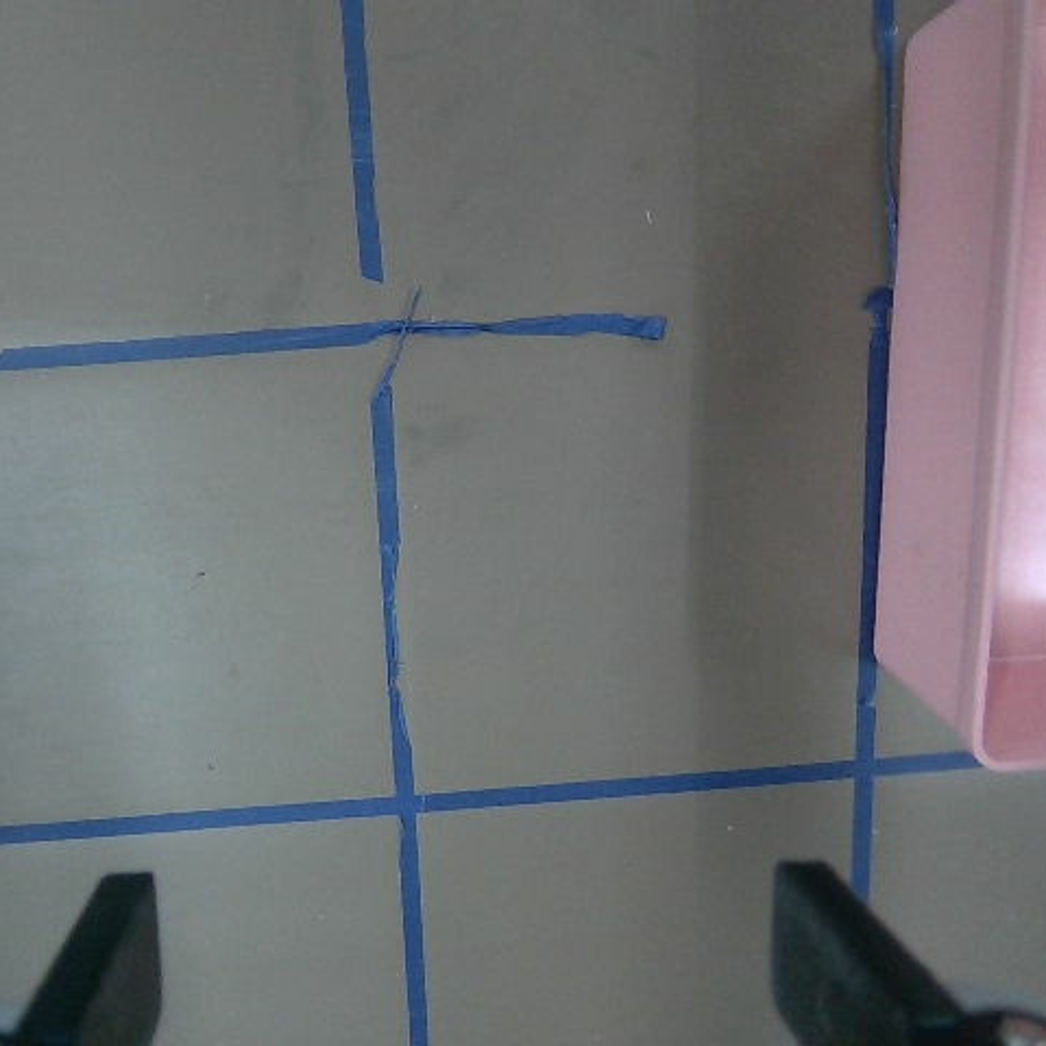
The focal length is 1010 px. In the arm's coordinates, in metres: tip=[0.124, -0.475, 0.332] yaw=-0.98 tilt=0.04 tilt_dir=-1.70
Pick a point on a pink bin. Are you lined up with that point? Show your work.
Pink bin: at (977, 572)
Spot straight below the gripper: (392, 556)
Offset right in the image ≈ 0.229 m
Offset up in the image ≈ 0.002 m
Image right, in the arm's axes = (cos(yaw), sin(yaw)) = (cos(-0.98), sin(-0.98)) = (0.557, -0.830)
Image up, in the arm's axes = (-sin(yaw), cos(yaw)) = (0.830, 0.557)
Move = offset right * image right + offset up * image up = 0.229 * (0.557, -0.830) + 0.002 * (0.830, 0.557) = (0.129, -0.189) m
New position = tip + move = (0.124, -0.475) + (0.129, -0.189) = (0.253, -0.664) m
Distance to move = sqrt(0.129^2 + (-0.189)^2) = 0.229 m
Lined up (within 0.02 m)? 0.229 >= 0.02, so no
